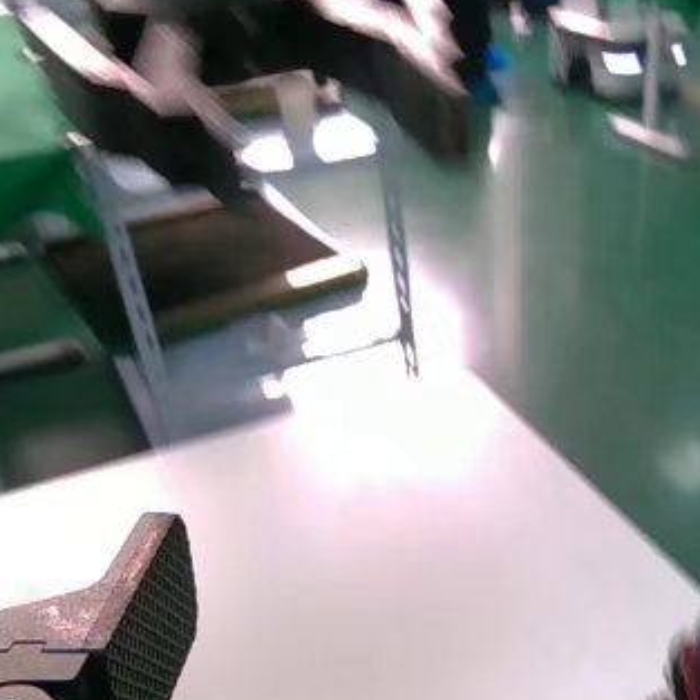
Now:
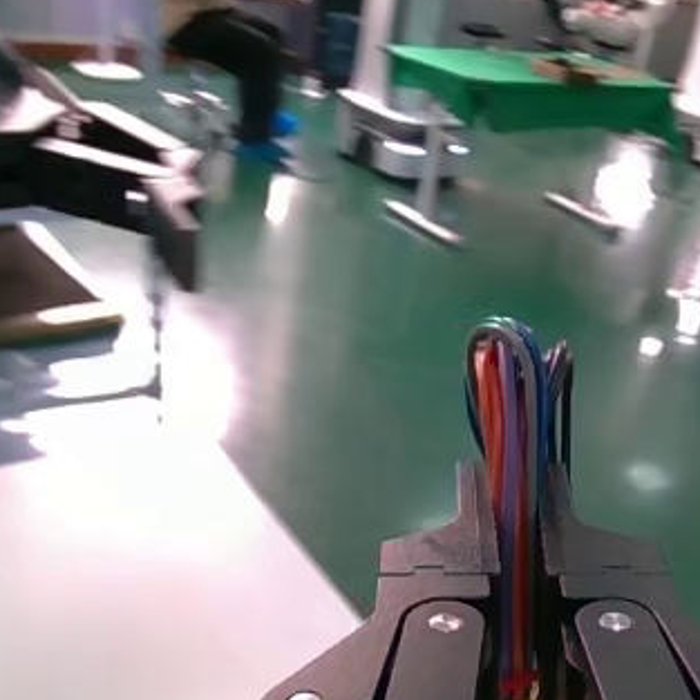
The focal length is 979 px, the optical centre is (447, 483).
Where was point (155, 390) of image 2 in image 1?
[405, 335]
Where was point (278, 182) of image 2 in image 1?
[497, 119]
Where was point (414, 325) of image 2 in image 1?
[650, 247]
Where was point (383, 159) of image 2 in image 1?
[601, 81]
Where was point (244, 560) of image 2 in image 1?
[519, 490]
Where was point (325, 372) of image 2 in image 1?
[562, 306]
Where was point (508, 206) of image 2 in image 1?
out of view
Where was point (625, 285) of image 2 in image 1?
out of view
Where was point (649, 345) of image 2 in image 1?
out of view
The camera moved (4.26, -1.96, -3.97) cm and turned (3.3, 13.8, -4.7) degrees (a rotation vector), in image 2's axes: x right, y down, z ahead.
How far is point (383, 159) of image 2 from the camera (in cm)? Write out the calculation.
Same point in image 1: (601, 81)
Lens distortion: small
With the camera's turn undone = (601, 81) rotated by (-3.3, -13.8, 4.7) degrees = (392, 154)
Shift in x = 392 − 383 = 9 px, too small to triangulate
Depth by eye ≈ 477.9 cm
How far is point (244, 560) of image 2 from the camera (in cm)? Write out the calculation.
Same point in image 1: (519, 490)
Lens distortion: small
With the camera's turn undone = (519, 490) rotated by (-3.3, -13.8, 4.7) degrees = (278, 543)
Shift in x = 278 − 244 = 34 px
Pixels from centre = 278 − 447 = -169 px
Depth = (focal length × move right − pixels from centre × move ahead) / shift = (979 × 4.26 − (-169) × (-3.97)) / 34 = (4170.54 − 670.93) / 34 = 3499.61 / 34 = 102.9 cm
